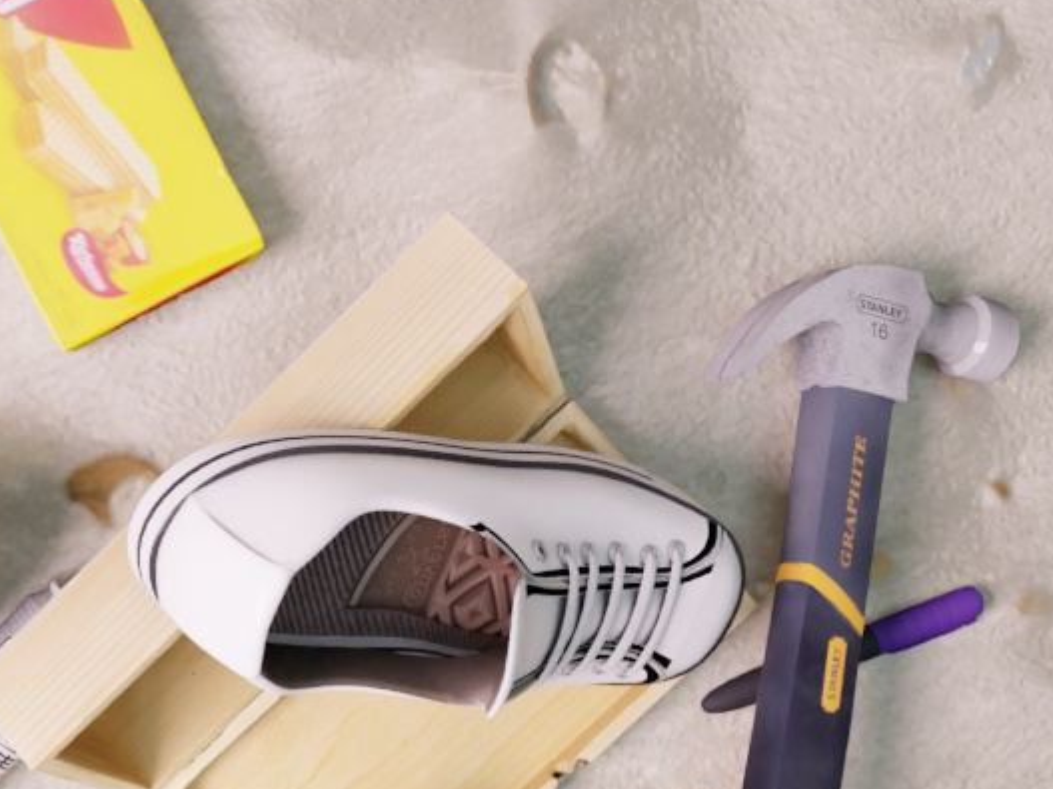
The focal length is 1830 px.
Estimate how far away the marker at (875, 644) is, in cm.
80.8
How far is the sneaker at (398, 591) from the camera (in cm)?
64.2
